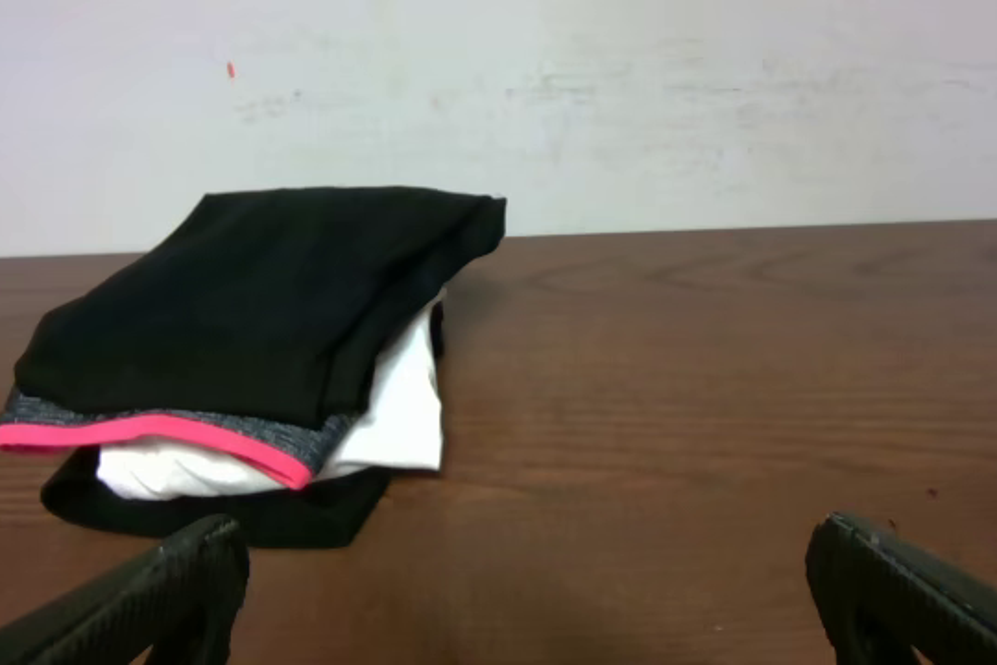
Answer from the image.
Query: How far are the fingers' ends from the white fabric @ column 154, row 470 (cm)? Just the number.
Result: 26.4
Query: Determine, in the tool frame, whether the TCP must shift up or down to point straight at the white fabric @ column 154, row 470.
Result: down
